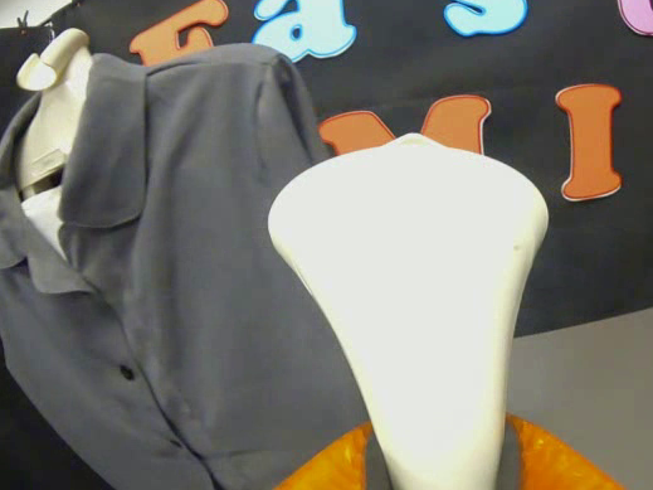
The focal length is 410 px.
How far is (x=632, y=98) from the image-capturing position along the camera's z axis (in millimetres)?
703

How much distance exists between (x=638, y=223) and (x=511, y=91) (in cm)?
53.2

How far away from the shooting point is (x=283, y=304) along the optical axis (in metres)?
0.29

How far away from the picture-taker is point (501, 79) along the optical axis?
0.76m

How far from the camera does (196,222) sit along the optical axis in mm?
267

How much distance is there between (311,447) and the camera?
0.31 metres

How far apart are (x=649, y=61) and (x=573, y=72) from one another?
0.755 ft

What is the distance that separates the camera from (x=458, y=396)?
0.342 ft

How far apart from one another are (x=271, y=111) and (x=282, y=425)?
0.27 m

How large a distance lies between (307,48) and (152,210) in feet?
2.29

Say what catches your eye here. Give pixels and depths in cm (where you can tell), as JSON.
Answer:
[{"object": "grey button-up shirt", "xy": [169, 265], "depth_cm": 27.5}, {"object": "white garment steamer", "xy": [418, 289], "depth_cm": 11.2}, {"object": "white mannequin torso", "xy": [54, 106]}]

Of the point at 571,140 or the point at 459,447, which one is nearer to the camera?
the point at 459,447

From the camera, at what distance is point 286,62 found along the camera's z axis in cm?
25.9

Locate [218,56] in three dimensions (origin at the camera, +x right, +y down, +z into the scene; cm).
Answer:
(-8.9, -15.2, 25.7)

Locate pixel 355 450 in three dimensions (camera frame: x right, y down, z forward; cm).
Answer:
(0.5, 7.7, 11.7)

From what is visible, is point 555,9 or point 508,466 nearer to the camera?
point 508,466

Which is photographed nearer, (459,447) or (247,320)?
(459,447)

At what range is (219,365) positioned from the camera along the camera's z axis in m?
0.30
